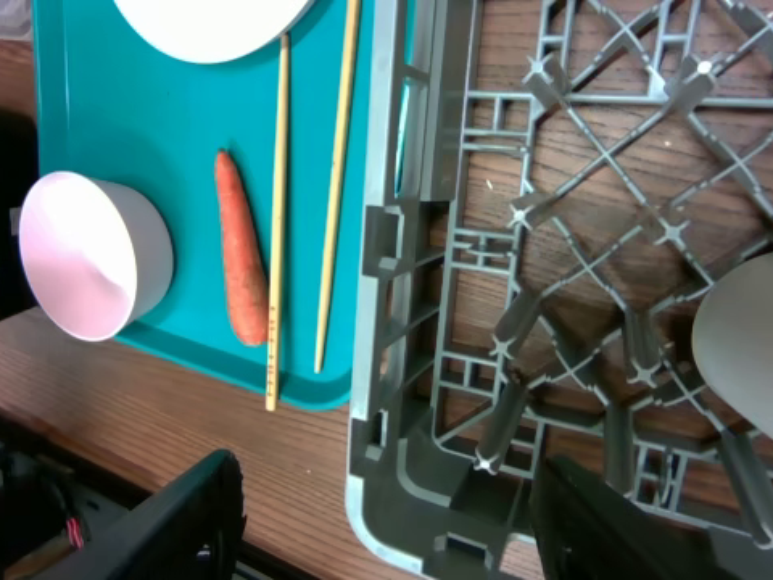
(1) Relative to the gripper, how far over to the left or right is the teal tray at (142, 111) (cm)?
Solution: 17.8 cm to the left
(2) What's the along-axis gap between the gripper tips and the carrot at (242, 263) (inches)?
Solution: around 9.5 in
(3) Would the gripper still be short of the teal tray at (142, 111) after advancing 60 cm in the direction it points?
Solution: no
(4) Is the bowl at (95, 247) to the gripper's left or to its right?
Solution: left
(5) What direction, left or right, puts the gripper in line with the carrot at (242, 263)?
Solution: left
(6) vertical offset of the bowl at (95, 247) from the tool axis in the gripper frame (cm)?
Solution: 6.9 cm down
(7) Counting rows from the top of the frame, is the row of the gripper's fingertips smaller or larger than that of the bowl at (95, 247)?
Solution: larger
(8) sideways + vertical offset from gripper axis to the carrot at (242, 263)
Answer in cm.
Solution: 9.5 cm to the left, 5.5 cm down
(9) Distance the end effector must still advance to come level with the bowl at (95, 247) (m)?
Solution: around 0.309 m
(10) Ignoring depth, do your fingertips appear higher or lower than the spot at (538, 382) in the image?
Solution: lower
